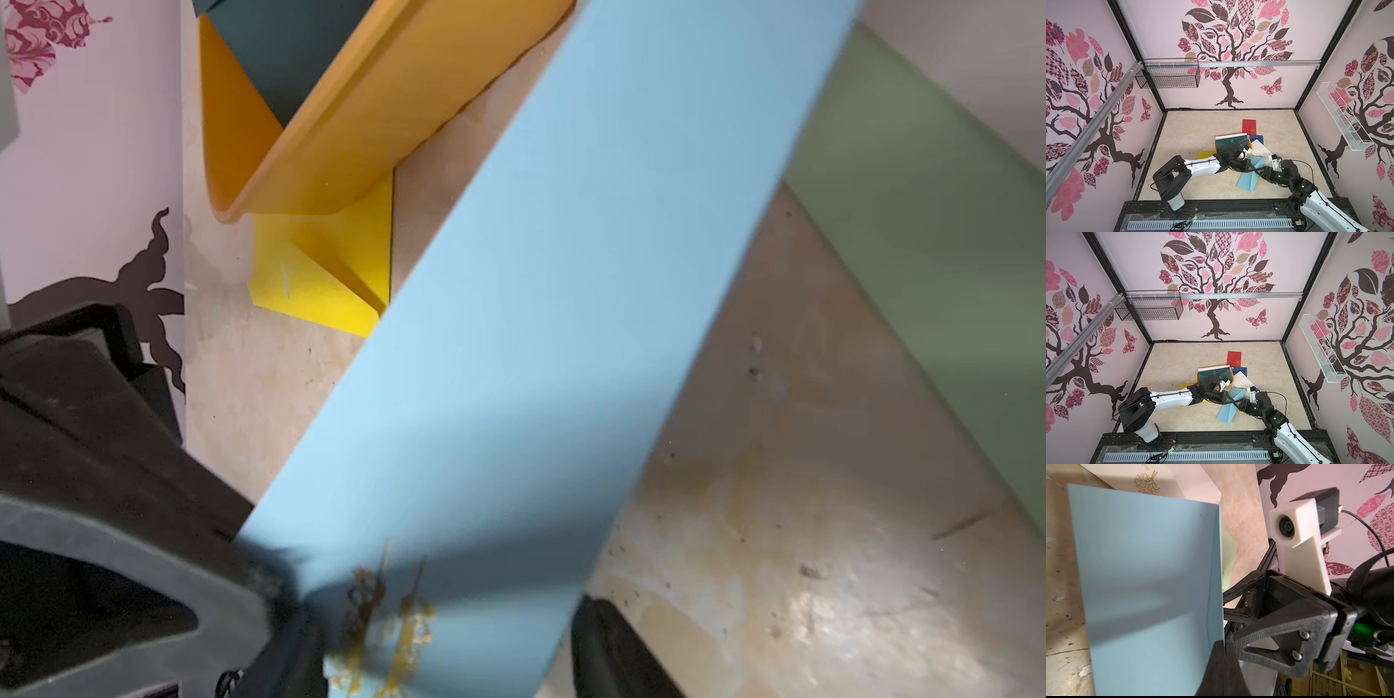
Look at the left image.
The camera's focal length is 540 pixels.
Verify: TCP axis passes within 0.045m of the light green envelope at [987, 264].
nope
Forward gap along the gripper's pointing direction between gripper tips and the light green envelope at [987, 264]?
30mm
